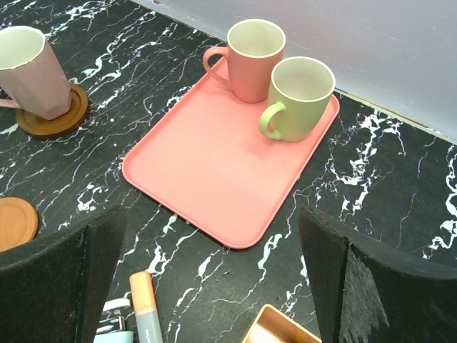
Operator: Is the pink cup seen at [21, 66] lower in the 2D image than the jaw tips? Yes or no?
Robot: No.
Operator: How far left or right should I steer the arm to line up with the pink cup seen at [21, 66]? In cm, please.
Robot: The lateral move that lines the hand up with the pink cup seen at [21, 66] is 24.0 cm to the left.
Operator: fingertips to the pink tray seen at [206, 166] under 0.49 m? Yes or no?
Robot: yes
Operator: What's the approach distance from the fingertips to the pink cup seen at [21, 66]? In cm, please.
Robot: Moving straight along its axis, the tool tip reaches the level of the pink cup seen at [21, 66] after 26.2 cm.
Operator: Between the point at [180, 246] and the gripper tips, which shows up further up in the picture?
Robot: In the picture, the gripper tips appear further up.
